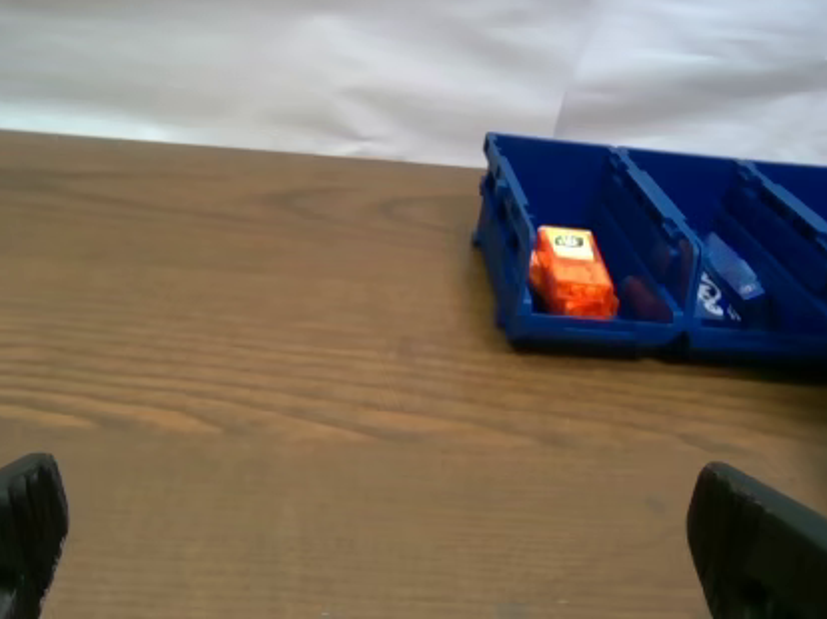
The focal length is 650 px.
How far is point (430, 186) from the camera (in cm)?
58.8
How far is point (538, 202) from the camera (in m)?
0.503
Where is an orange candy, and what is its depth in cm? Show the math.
Pixel: (570, 280)
Endpoints: (530, 267), (607, 276)
Size in pixels = √((607 - 530)² + (276 - 267)²) = 78 px
Physical size ≈ 4.6 cm
Distance from the camera = focal length × physical size / size in pixels = 650 × 4.6 / 78 = 38.3 cm
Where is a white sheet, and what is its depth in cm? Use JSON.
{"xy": [304, 26], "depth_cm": 55.8}
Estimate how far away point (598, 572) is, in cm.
27.6
